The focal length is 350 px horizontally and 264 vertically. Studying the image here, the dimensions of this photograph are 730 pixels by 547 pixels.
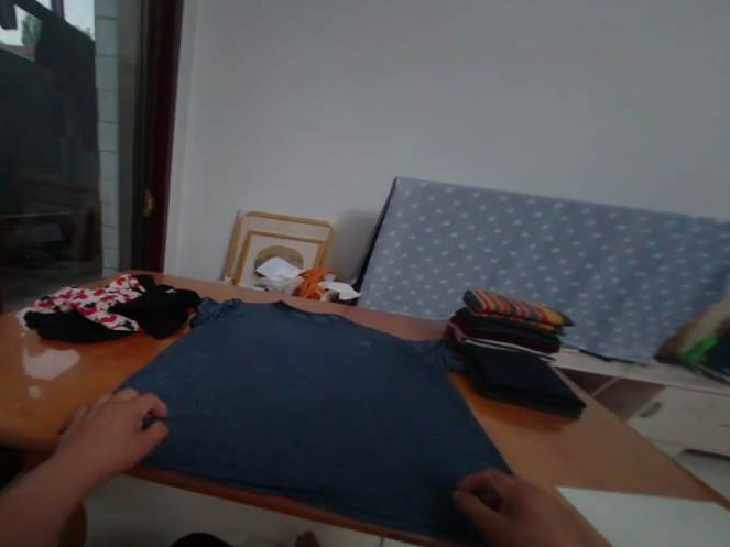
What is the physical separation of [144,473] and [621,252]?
1.904 m

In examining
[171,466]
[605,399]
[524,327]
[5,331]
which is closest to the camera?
[171,466]

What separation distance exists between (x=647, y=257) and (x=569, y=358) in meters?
0.604

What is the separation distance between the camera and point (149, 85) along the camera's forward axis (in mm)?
1237

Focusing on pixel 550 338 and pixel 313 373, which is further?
pixel 550 338

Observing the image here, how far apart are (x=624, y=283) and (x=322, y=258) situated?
121.0 cm

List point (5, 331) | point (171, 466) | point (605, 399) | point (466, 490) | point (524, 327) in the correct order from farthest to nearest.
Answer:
point (605, 399) > point (524, 327) > point (5, 331) > point (466, 490) > point (171, 466)

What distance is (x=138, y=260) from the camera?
1448 mm

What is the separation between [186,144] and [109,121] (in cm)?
31.4

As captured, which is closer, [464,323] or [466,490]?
[466,490]

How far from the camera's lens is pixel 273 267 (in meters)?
1.681

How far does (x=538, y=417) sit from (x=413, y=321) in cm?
45.3

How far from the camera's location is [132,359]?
1.689ft

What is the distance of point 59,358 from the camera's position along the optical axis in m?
0.457

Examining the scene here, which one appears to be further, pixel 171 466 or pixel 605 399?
pixel 605 399

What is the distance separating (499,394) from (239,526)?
2.889 feet

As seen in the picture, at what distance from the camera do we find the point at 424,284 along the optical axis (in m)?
1.683

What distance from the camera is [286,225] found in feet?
5.639

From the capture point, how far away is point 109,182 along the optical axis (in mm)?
1330

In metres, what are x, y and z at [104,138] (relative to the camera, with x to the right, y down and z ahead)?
(-1.020, -0.729, 1.279)

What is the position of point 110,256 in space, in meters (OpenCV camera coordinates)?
(-1.165, -0.129, 1.418)

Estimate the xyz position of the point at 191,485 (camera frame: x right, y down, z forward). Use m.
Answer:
(-0.179, 0.305, 0.309)

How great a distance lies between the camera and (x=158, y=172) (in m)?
1.352
